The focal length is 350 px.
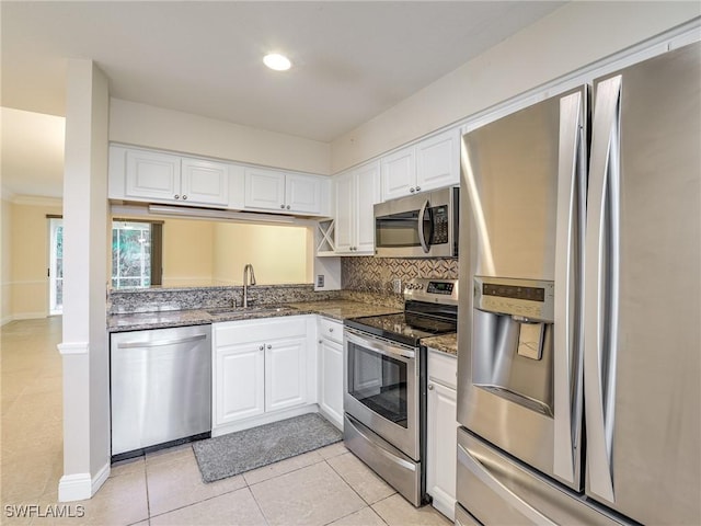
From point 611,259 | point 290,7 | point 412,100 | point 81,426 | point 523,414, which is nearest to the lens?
point 611,259

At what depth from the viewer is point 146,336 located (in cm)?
240

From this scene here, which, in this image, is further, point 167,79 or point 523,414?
point 167,79

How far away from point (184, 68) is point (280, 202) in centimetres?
132

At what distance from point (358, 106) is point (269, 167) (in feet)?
3.24

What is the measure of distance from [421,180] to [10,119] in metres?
3.86

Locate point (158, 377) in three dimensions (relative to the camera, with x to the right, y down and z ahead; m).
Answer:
(-1.34, 0.80, 2.45)

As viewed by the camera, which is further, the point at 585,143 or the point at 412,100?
the point at 412,100

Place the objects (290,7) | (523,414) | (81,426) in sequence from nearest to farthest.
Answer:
(523,414), (290,7), (81,426)

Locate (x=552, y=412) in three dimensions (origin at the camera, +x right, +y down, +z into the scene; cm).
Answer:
(63, 47, 110)

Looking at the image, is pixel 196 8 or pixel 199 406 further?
pixel 199 406

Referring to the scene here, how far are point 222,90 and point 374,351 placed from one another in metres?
2.04

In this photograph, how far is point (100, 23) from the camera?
175 cm

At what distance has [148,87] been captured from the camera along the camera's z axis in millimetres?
2381

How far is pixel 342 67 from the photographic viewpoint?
2.14m

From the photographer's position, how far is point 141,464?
7.68ft

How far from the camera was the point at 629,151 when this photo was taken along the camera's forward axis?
0.89 metres

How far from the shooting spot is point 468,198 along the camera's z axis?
1376 millimetres

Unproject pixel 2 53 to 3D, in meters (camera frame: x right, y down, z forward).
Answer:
(-1.96, -1.18, 1.98)

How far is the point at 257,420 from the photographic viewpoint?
2828mm

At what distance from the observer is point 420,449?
191 centimetres

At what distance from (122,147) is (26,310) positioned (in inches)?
289

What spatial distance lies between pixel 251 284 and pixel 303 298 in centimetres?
58
